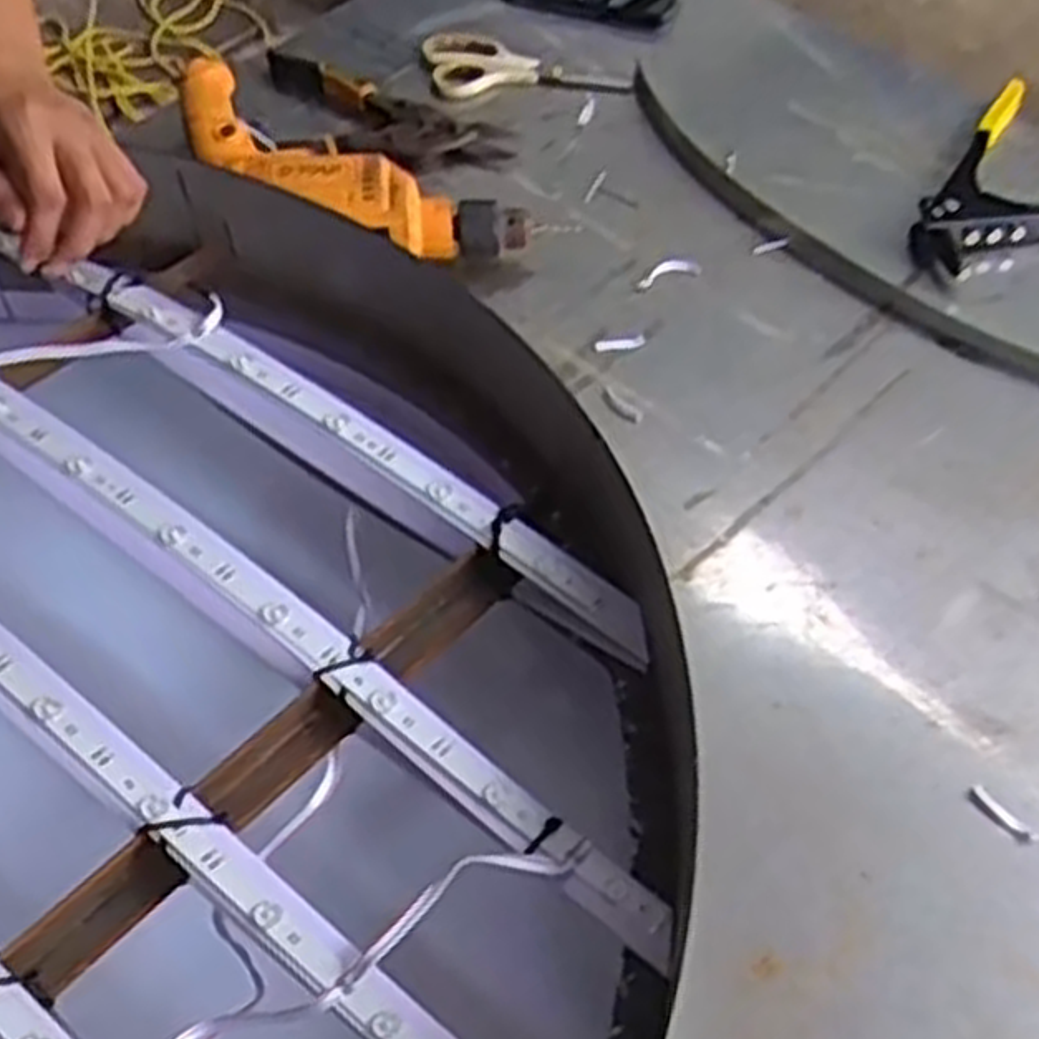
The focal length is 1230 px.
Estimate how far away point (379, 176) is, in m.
0.943
